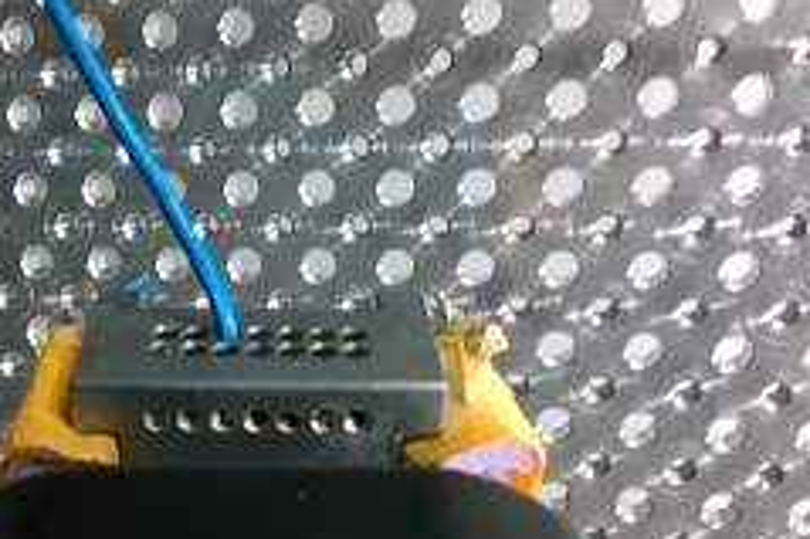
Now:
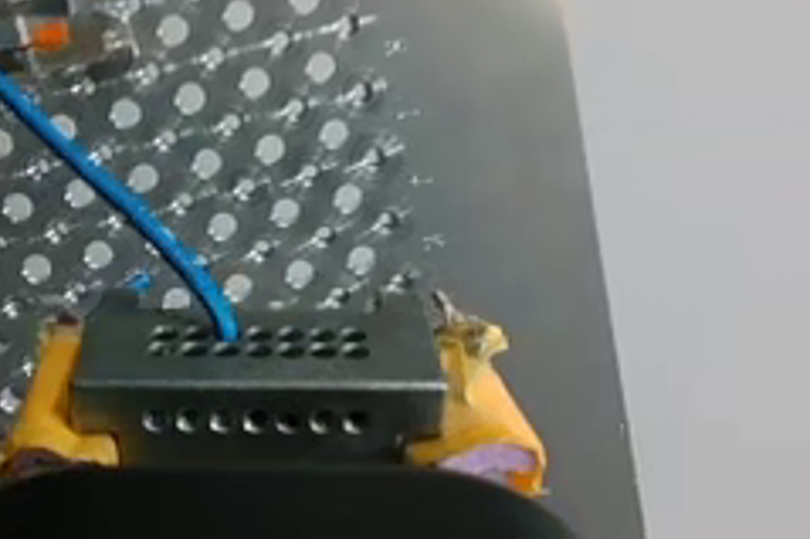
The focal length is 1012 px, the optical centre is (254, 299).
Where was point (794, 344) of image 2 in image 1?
out of view
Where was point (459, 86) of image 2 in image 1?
out of view
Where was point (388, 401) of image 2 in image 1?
moved
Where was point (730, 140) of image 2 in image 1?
out of view
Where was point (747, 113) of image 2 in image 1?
out of view
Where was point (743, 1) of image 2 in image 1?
out of view
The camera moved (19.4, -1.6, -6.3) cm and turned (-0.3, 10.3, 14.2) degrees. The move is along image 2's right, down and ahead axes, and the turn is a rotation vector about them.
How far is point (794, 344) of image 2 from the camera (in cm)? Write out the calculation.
Match in image 1: out of view, so can't triangulate
Depth ≈ 33.6 cm
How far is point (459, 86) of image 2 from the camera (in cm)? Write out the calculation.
Match in image 1: out of view, so can't triangulate
Depth ≈ 30.3 cm
